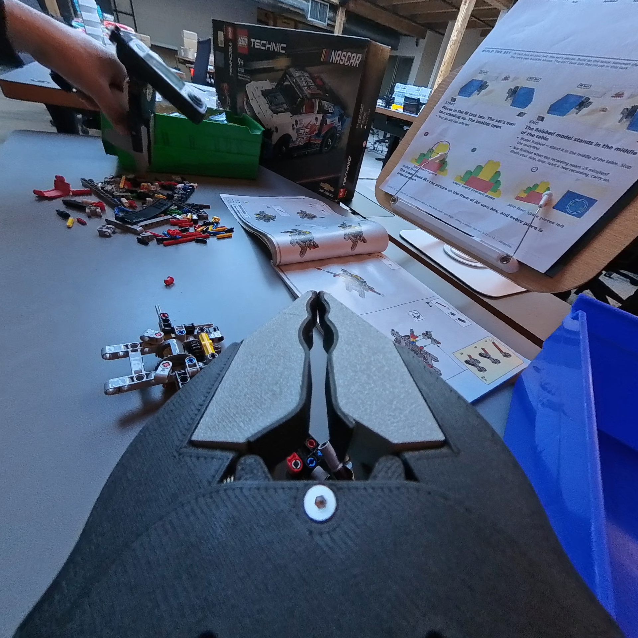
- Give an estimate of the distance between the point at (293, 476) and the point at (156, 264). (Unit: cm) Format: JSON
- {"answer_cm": 28.9}
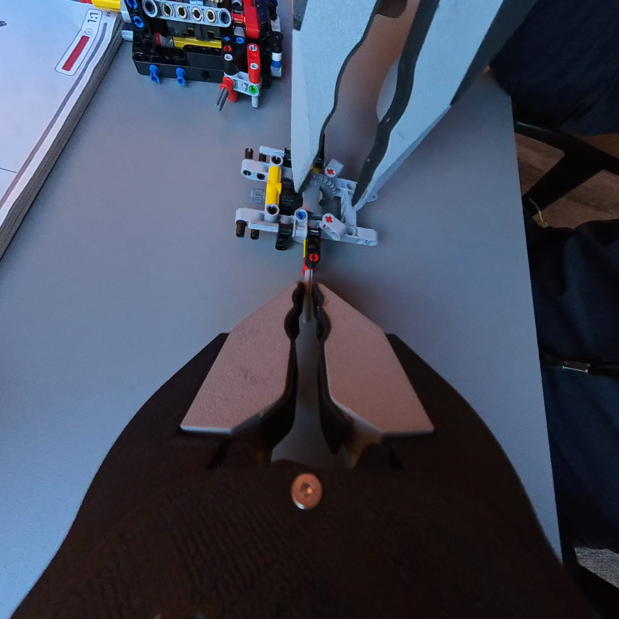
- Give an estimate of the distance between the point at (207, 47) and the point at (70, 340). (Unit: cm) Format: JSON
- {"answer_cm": 19.7}
